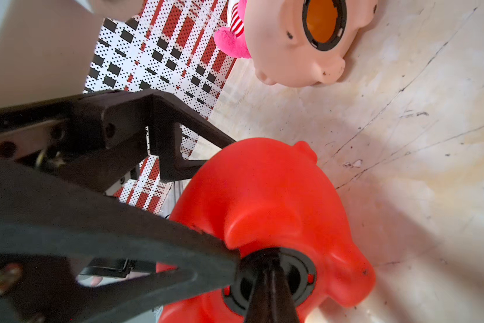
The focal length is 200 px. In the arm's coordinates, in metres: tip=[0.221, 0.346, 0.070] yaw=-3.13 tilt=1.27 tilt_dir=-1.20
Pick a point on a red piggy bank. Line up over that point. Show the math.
Red piggy bank: at (259, 196)
Where the gripper would land: (269, 284)
Offset right in the image ≈ 0.026 m, ignoring height (the point only appears left of the landing spot because of the viewpoint)
Offset up in the image ≈ 0.024 m
Image right, in the arm's axes = (cos(yaw), sin(yaw)) = (cos(-3.13), sin(-3.13)) = (-1.000, -0.012)
Image up, in the arm's axes = (-sin(yaw), cos(yaw)) = (0.012, -1.000)
Move = offset right × image right + offset up × image up = 0.026 × (-1.000, -0.012) + 0.024 × (0.012, -1.000) = (-0.026, -0.024) m
Target = tip + move = (0.221, 0.346) + (-0.026, -0.024) = (0.195, 0.322) m
Length of the move = √((-0.026)² + (-0.024)²) = 0.035 m
Already lined up (within 0.02 m)? 0.035 ≥ 0.02, so no
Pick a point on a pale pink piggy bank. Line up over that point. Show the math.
Pale pink piggy bank: at (300, 35)
Where the gripper would land: (269, 284)
Offset right in the image ≈ 0.049 m
Offset up in the image ≈ 0.151 m
Image right, in the arm's axes = (cos(yaw), sin(yaw)) = (cos(-3.13), sin(-3.13)) = (-1.000, -0.012)
Image up, in the arm's axes = (-sin(yaw), cos(yaw)) = (0.012, -1.000)
Move = offset right × image right + offset up × image up = 0.049 × (-1.000, -0.012) + 0.151 × (0.012, -1.000) = (-0.047, -0.152) m
Target = tip + move = (0.221, 0.346) + (-0.047, -0.152) = (0.174, 0.194) m
Length of the move = √((-0.047)² + (-0.152)²) = 0.159 m
Already lined up (within 0.02 m)? 0.159 ≥ 0.02, so no
